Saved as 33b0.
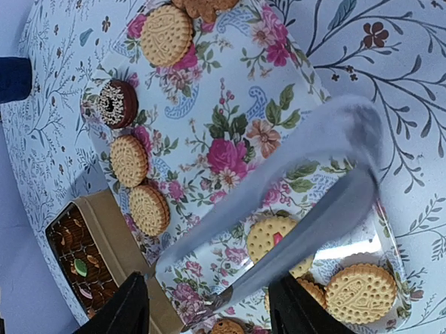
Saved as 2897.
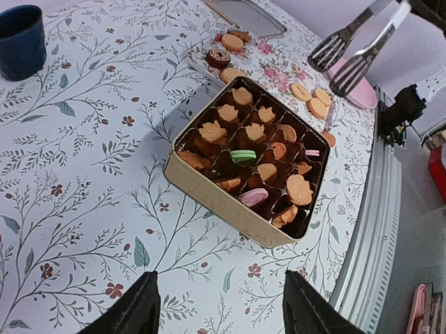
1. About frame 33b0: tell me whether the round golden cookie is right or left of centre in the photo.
right
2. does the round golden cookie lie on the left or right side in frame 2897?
right
